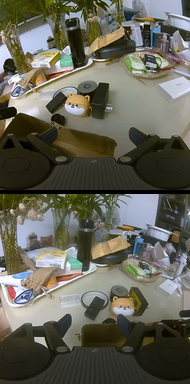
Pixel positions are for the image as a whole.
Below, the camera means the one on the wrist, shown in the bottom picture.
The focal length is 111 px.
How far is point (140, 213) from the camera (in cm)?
111.6
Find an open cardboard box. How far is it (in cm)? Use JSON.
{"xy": [102, 334], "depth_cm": 21.7}
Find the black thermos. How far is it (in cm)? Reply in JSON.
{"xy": [84, 245], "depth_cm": 44.7}
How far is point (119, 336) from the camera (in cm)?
22.6
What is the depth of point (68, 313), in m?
0.313
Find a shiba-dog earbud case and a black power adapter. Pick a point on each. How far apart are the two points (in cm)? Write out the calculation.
Shiba-dog earbud case: at (122, 306), depth ≈ 29.1 cm
Black power adapter: at (138, 300), depth ≈ 30.6 cm
Offset across the image ≈ 5.4 cm
Depth offset = 30.6 - 29.1 = 1.5 cm
Total distance = sqrt(offset across the image^2 + depth offset^2) = sqrt(5.4^2 + 1.5^2) = 5.6 cm
